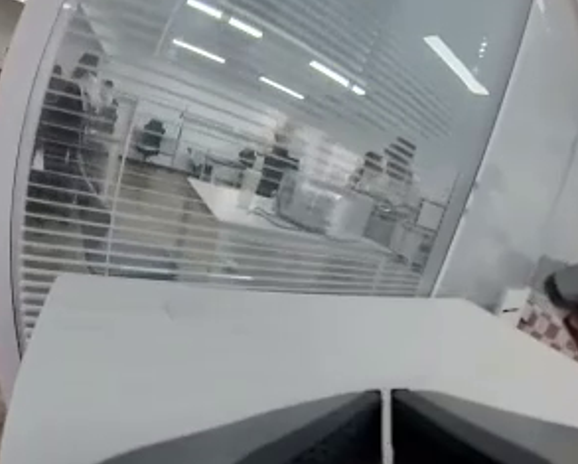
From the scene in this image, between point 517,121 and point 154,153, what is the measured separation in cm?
113.4

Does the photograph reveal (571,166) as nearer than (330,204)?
No

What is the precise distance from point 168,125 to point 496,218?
1.106m

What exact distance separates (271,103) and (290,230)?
25.3 centimetres

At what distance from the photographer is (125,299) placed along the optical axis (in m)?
0.438

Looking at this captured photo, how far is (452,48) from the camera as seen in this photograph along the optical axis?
25.54 inches

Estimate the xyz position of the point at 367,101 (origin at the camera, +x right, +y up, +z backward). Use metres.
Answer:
(0.163, 0.294, -0.620)

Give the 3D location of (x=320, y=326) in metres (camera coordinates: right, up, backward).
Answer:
(0.053, -0.174, -0.532)

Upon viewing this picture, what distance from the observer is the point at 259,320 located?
0.497 m

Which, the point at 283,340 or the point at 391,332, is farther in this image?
the point at 391,332

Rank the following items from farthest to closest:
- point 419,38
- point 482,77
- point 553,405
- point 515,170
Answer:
point 515,170 > point 482,77 > point 419,38 > point 553,405

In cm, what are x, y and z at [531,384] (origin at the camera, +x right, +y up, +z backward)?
(48.9, -32.5, -43.7)

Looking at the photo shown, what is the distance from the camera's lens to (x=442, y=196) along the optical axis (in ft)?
2.644

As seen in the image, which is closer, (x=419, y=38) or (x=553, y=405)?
(x=553, y=405)

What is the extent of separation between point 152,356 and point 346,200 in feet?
1.622

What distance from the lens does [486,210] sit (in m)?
0.910

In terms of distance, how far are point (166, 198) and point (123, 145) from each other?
0.111 meters

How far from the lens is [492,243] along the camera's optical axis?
1009 millimetres

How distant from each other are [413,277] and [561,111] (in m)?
1.193

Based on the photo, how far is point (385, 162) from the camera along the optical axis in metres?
0.687

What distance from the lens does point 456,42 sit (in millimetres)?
648

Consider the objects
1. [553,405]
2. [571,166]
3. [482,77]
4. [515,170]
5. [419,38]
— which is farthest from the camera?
[571,166]

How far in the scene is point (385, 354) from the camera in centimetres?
48.1
